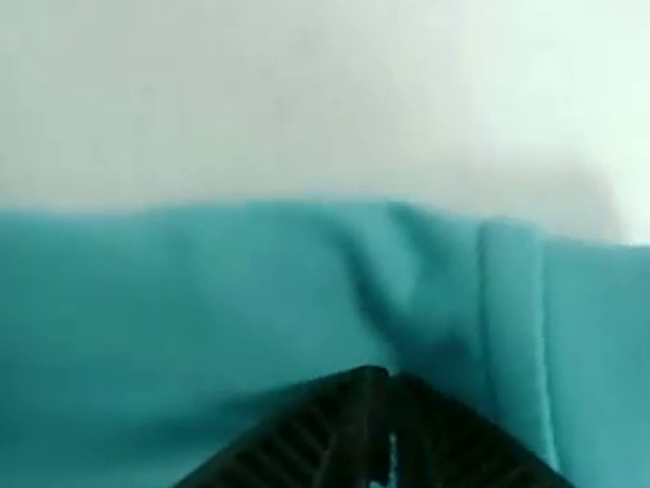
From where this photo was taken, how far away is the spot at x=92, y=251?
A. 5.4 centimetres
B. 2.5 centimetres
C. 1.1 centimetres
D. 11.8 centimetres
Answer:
D
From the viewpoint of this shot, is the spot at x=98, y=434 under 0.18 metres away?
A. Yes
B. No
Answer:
A
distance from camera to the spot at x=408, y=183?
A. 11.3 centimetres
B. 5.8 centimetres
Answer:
A
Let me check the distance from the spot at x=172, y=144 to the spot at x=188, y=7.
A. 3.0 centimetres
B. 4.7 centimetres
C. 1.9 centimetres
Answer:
C
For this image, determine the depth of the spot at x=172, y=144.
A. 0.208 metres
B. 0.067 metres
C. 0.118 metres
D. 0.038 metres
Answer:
C
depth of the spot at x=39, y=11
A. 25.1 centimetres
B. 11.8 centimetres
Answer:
B
